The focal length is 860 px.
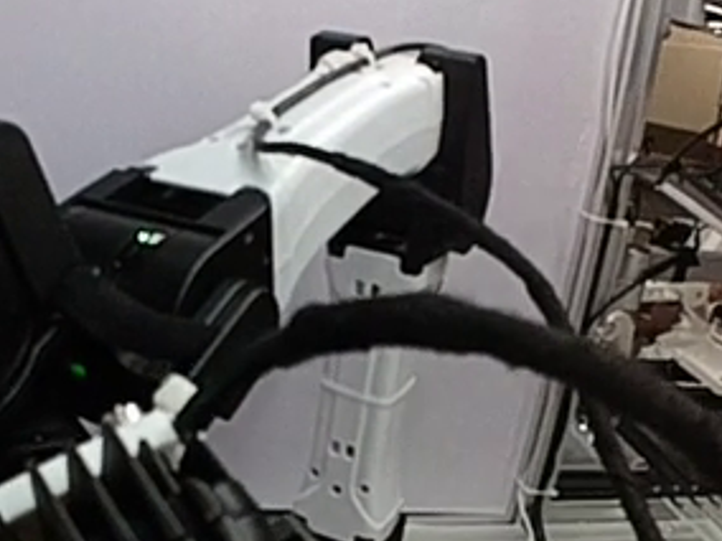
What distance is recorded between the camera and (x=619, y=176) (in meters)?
0.74

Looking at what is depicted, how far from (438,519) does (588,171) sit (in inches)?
14.75

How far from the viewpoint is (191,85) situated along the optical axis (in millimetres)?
667

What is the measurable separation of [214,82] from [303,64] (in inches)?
2.87

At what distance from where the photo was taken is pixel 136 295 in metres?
0.24

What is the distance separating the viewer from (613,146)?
74.9 centimetres

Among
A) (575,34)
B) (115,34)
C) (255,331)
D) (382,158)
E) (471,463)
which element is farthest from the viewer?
(471,463)

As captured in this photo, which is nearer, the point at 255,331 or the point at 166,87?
the point at 255,331

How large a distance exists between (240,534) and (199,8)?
618mm

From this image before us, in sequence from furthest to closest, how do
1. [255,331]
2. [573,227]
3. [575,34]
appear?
[573,227] → [575,34] → [255,331]

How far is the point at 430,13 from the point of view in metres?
0.69

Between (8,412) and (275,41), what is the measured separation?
537mm

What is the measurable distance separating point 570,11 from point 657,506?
0.57 meters

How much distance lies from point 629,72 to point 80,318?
0.64 meters

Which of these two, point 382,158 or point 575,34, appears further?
point 575,34

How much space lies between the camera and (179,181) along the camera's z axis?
292mm

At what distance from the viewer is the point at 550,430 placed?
83.2 centimetres

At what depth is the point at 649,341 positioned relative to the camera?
1.36 meters

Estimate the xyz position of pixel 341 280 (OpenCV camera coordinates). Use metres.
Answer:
(-0.011, 0.006, 0.495)

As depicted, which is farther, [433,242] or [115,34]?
[115,34]

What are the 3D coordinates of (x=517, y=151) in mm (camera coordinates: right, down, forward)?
(137, -106, 743)

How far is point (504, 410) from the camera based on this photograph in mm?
825

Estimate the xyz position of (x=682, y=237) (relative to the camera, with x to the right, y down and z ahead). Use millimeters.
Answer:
(319, -38, 812)
